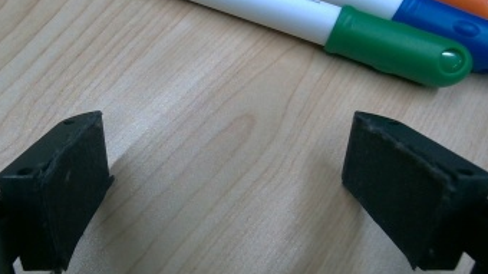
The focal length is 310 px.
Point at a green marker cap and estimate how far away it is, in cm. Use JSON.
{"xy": [409, 53], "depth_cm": 10.7}
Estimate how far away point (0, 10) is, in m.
0.13
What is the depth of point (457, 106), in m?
0.11
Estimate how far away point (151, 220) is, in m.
0.10
